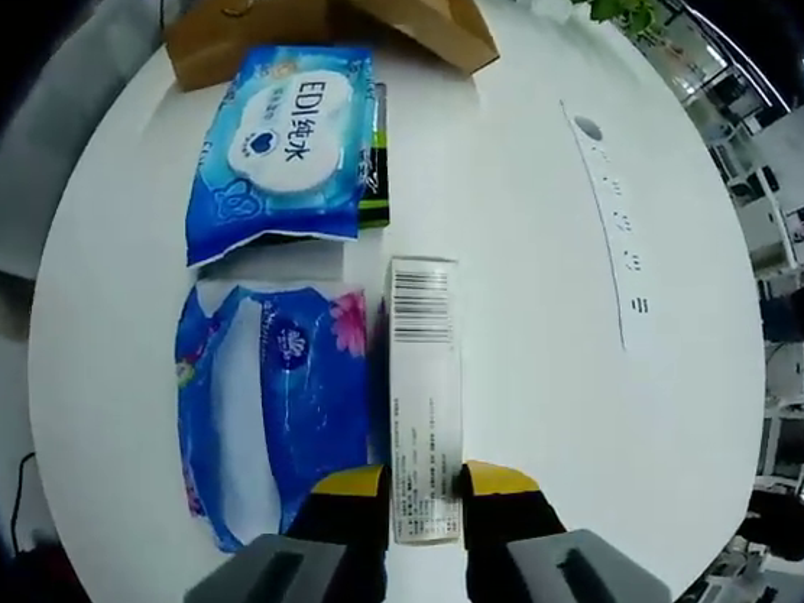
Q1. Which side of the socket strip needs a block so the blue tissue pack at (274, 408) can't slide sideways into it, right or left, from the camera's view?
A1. left

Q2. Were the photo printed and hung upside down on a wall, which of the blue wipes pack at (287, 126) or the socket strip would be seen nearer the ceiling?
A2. the socket strip

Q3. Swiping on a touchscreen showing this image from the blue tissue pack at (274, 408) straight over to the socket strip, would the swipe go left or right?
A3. right

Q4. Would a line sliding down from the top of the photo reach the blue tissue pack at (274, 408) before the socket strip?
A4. no

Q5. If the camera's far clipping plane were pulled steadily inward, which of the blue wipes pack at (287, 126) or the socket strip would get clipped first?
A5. the socket strip

